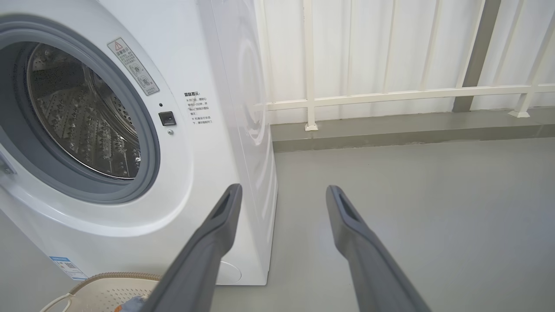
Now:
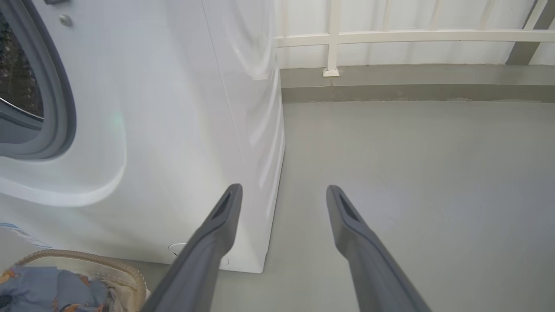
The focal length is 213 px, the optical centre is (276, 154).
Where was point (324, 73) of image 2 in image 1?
[306, 128]
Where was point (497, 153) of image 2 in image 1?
[442, 184]
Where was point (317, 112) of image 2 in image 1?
[303, 159]
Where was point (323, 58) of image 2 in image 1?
[304, 115]
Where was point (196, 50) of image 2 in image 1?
[235, 145]
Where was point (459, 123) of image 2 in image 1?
[414, 162]
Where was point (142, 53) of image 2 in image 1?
[212, 148]
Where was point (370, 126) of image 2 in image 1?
[345, 169]
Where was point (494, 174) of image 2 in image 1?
[440, 200]
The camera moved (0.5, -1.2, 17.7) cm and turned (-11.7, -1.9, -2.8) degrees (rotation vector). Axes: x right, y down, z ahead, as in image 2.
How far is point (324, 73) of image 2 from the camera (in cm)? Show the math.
Match in image 1: (306, 128)
Lens distortion: small
With the camera's turn undone = (306, 128) rotated by (11.7, 1.9, 2.8) degrees = (317, 84)
Shift in y = 84 - 73 = 11 px
Pixels from centre = 84 - 154 = -70 px
Depth = (focal length · move down - pixels from centre · move ahead) / shift = (213 · (-1.2) - (-70) · 17.7) / 11 = (-255.6 - (-1239)) / 11 = 983.4 / 11 = 89.4 cm
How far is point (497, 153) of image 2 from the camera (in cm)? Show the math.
Match in image 1: (442, 184)
Lens distortion: too large to triangulate
Depth by eye ≈ 58.2 cm
